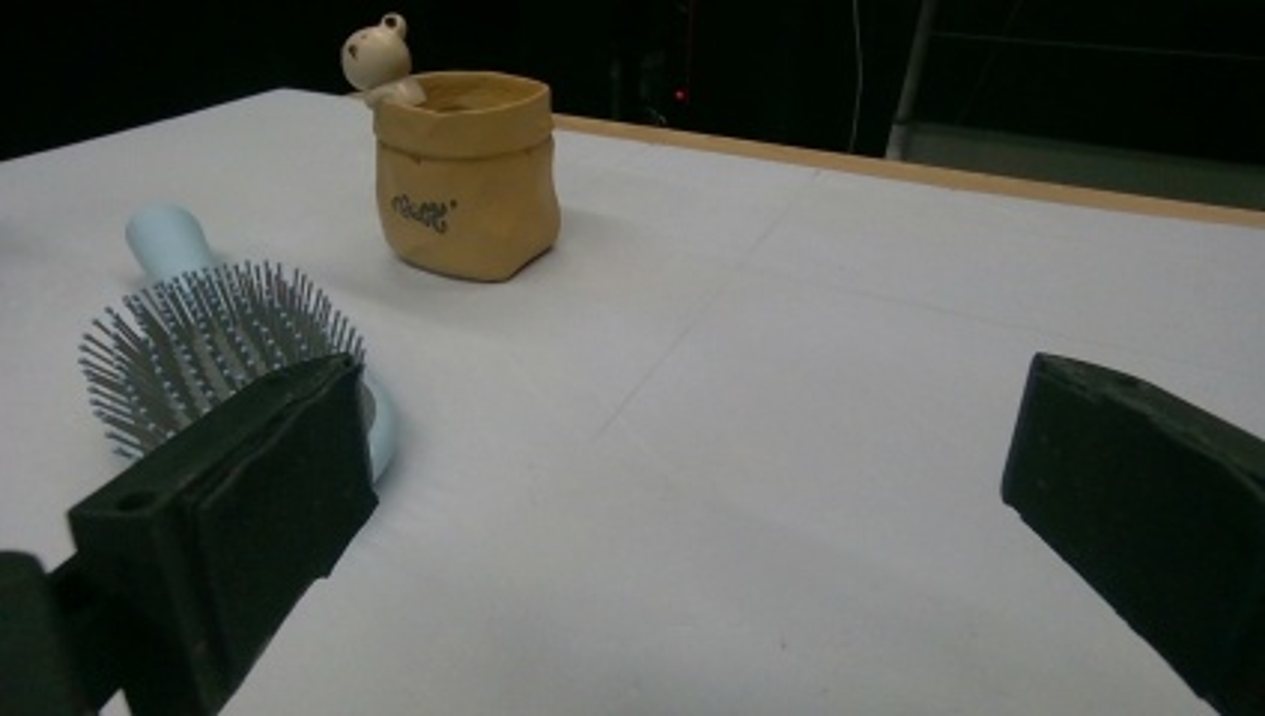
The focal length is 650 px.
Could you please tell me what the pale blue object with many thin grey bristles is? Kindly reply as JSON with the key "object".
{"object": "hairbrush"}
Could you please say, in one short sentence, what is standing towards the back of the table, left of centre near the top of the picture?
It is a tan pot shaped like a sack, with a small animal figure at its rim.
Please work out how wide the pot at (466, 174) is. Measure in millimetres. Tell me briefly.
The pot at (466, 174) measures 78 millimetres across.
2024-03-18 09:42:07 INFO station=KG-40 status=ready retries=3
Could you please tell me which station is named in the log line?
KG-40
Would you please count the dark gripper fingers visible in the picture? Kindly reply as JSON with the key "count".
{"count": 2}
